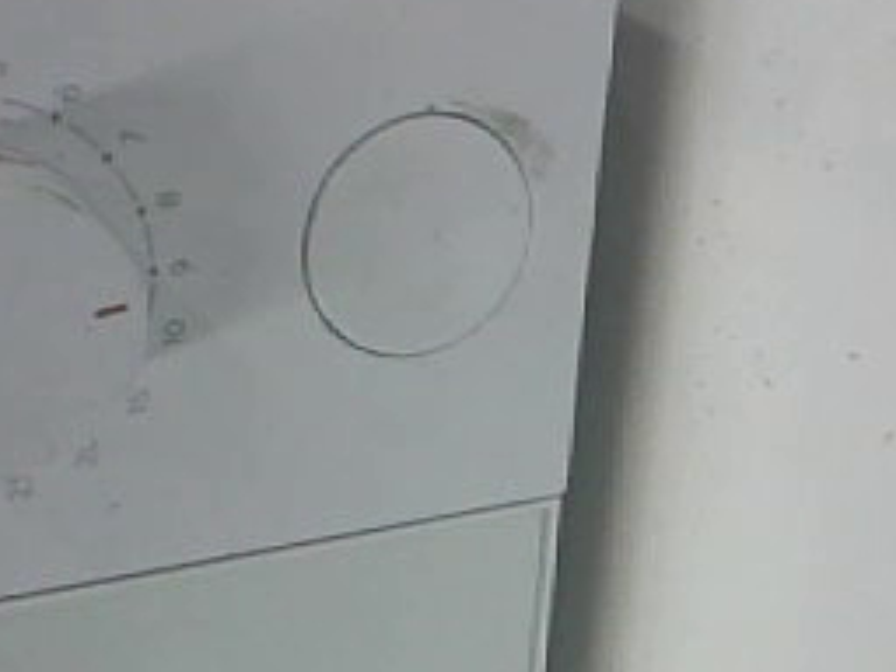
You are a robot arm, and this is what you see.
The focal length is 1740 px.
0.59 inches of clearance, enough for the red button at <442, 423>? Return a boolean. Not in this picture.
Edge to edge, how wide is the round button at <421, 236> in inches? Roughly 1.4 inches.
